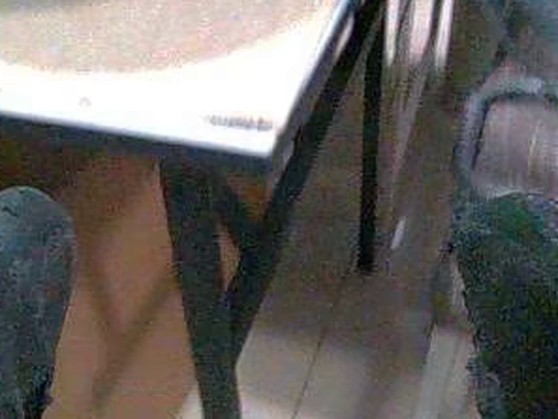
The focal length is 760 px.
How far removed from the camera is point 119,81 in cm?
35.9

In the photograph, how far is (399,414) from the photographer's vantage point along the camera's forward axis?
984mm

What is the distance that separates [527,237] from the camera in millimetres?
86

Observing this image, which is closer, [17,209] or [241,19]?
[17,209]

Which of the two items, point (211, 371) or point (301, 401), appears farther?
point (301, 401)

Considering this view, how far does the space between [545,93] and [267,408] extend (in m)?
0.51

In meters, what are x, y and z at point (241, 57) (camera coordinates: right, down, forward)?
(-0.019, -0.075, 0.374)

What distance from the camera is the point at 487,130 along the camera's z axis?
0.79 meters

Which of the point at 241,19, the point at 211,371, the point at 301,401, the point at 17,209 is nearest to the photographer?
the point at 17,209

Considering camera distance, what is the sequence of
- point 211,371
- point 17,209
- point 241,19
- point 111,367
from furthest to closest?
1. point 111,367
2. point 211,371
3. point 241,19
4. point 17,209

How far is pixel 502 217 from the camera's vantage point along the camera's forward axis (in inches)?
3.64

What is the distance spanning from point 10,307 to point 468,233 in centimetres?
5.6

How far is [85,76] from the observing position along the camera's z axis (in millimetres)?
365

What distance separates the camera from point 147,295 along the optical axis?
0.80 m

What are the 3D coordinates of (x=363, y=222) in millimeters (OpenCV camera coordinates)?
(118, 18, 1101)

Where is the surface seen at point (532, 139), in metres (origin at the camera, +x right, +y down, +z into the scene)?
(0.247, -0.069, 0.768)

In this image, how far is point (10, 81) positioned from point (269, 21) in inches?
5.43

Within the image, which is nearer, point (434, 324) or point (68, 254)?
point (68, 254)

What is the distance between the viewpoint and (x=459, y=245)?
104mm

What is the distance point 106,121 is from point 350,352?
2.544 feet

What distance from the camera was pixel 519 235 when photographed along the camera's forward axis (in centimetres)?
8.7

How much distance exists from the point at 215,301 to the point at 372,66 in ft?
1.82

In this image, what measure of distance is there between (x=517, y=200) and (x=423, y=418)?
84.6 cm
